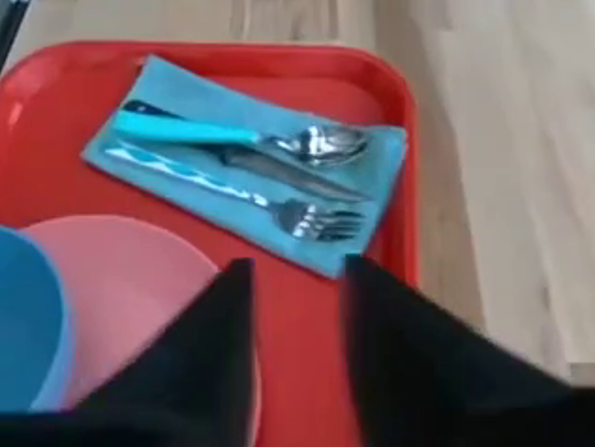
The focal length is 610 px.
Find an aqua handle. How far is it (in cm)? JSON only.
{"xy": [156, 128], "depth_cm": 47.2}
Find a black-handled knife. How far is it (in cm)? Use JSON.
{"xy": [239, 156], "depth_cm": 46.8}
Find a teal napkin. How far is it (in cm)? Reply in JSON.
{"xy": [169, 87], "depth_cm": 51.8}
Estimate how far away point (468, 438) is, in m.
0.063
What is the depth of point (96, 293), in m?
0.415
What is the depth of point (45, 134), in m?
0.517
